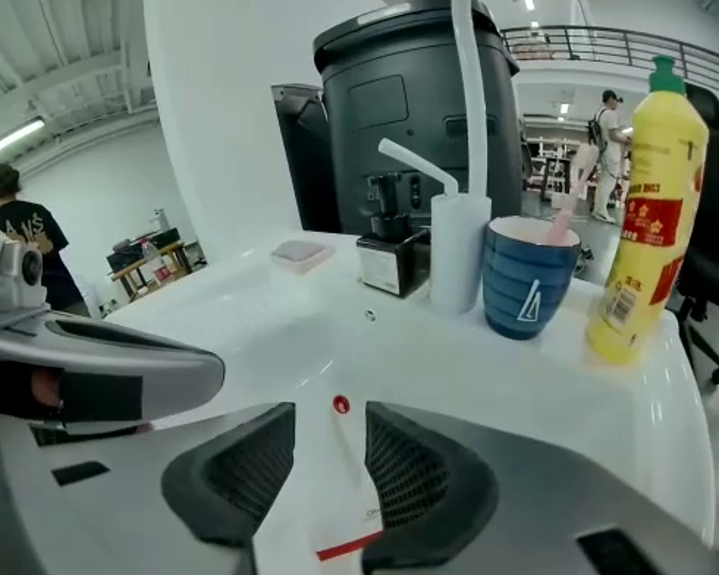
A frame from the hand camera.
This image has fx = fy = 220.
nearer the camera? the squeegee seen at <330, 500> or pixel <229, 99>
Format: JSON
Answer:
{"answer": "squeegee seen at <330, 500>"}
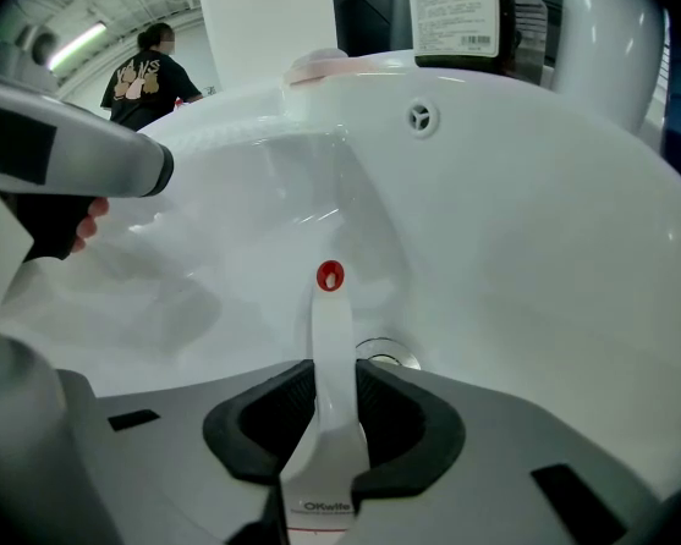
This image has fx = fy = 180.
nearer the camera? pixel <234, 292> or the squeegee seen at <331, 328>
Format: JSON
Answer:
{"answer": "squeegee seen at <331, 328>"}
